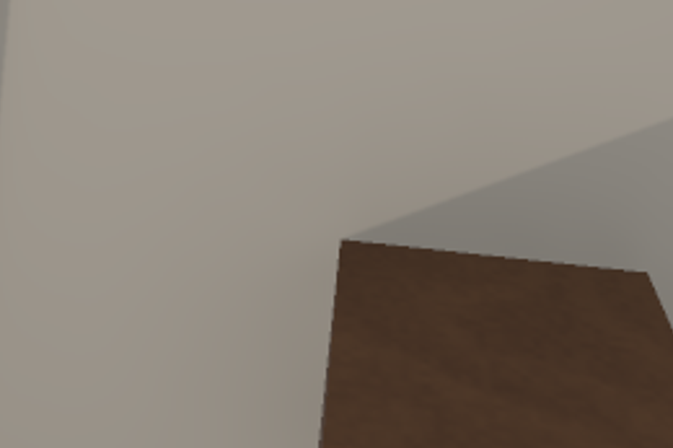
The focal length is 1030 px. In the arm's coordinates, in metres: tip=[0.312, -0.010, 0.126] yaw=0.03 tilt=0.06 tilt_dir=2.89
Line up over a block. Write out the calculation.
Block: at (511, 446)
Going straight down, the gripper lands at: (335, 128)
Error right in the image: about 0.024 m
Error up in the image: about -0.021 m
Image right, in the arm's axes = (cos(yaw), sin(yaw)) = (cos(0.03), sin(0.03)) = (1.000, 0.030)
Image up, in the arm's axes = (-sin(yaw), cos(yaw)) = (-0.030, 1.000)
Move = error right * image right + error up * image up = 0.024 * (1.000, 0.030) + (-0.021) * (-0.030, 1.000) = (0.025, -0.020) m
Goal = tip + move = (0.312, -0.010) + (0.025, -0.020) = (0.337, -0.030) m
Distance to move = sqrt(0.025^2 + (-0.020)^2) = 0.032 m
Lined up before moving (within 0.02 m)? 0.032 >= 0.02, so no
